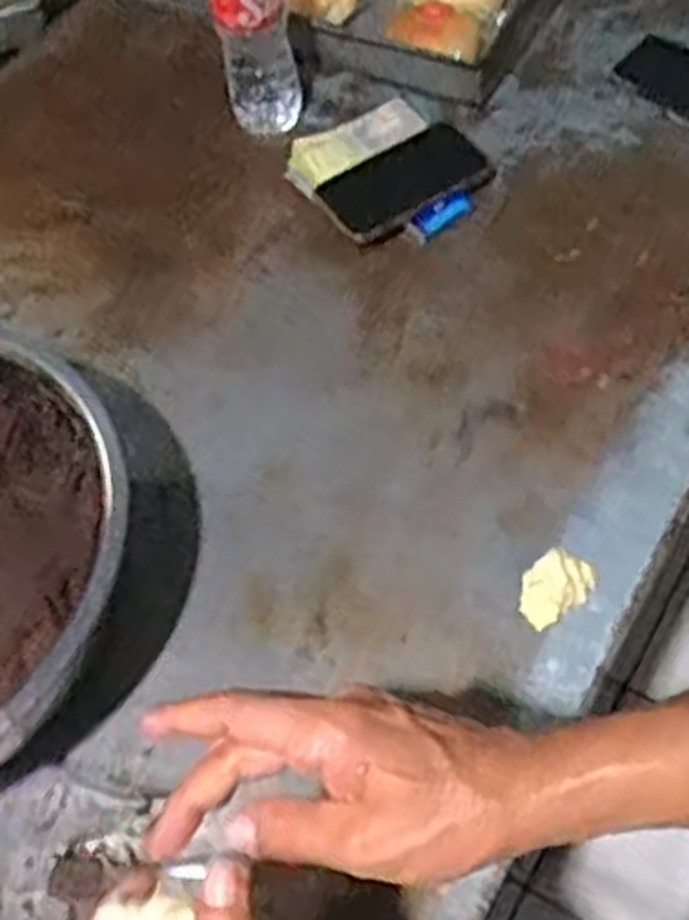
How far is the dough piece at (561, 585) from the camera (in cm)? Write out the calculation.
Edges: (520, 615), (586, 561)
True size parallel to the image plane ≈ 5.8 cm
Apparent size = √((586 - 520)² + (615 - 561)²) = 85 px
Focal length ≈ 1070 px
Depth = focal length · true size / apparent size = 1070 · 5.8 / 85 = 73.0 cm
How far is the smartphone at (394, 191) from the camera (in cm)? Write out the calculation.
Edges: (336, 221), (476, 146)
True size parallel to the image plane ≈ 14.0 cm
Apparent size = √((476 - 336)² + (221 - 146)²) = 159 px
Depth = focal length · true size / apparent size = 1070 · 14.0 / 159 = 94.2 cm
